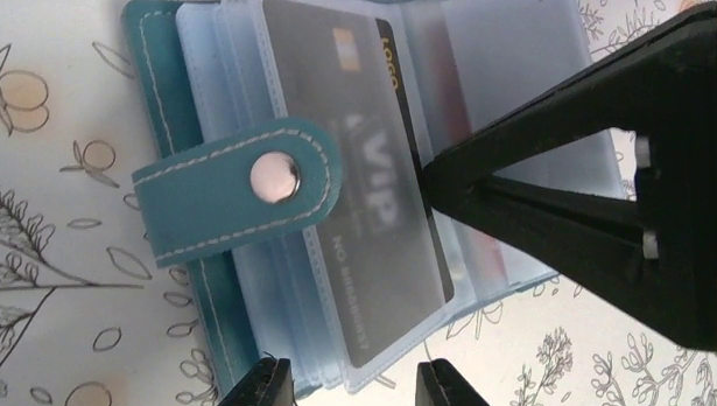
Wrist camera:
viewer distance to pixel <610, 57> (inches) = 5
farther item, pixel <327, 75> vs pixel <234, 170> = pixel <327, 75>
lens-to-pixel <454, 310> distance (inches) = 6
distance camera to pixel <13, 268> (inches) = 4
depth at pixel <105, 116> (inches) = 5
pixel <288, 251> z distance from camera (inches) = 5
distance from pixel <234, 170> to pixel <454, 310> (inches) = 3
